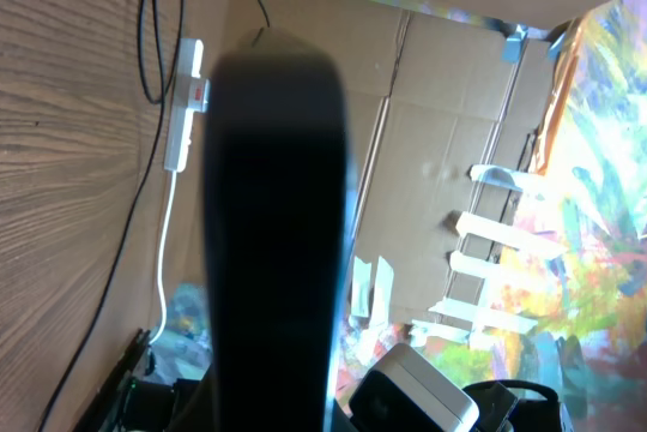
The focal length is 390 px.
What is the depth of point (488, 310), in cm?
117.2
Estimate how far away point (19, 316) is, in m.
0.286
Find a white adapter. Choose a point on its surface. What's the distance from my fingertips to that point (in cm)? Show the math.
Where the fingertips would meet: at (266, 355), depth ≈ 9.5 cm
White adapter: at (191, 85), depth ≈ 59.2 cm
Ahead = object depth − fingertip depth = 59.2 − 9.5 = 49.7 cm
Right of the fingertips ≈ -12.0 cm
Down from the fingertips ≈ -23.4 cm
Distance = √(ahead² + right² + down²) = √(49.7² + (-12.0)² + (-23.4)²) = 56.2 cm
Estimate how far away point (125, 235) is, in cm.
49.4
